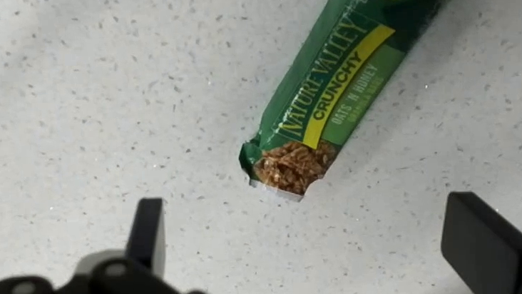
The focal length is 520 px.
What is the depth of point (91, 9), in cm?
23.9
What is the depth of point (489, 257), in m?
0.132
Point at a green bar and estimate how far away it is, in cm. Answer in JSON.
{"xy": [341, 66], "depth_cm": 23.0}
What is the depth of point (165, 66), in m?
0.255
